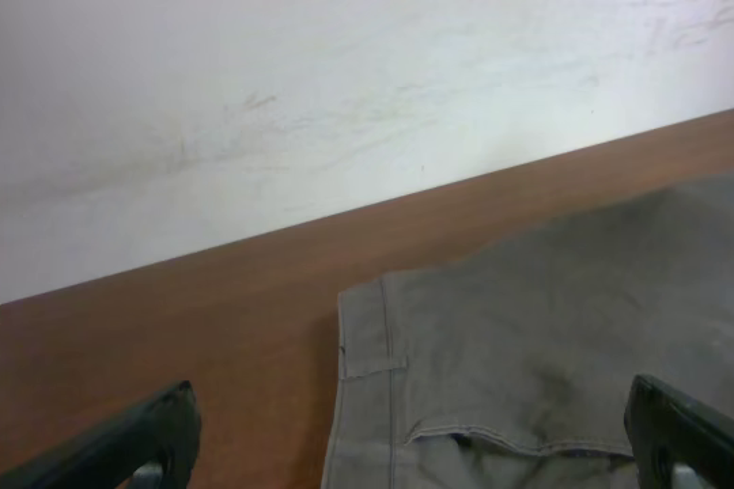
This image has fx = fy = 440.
lateral gap to the cloth at (681, 285) (m; count right as positive)	0.20
the cloth at (681, 285) z distance from camera (m)	0.32
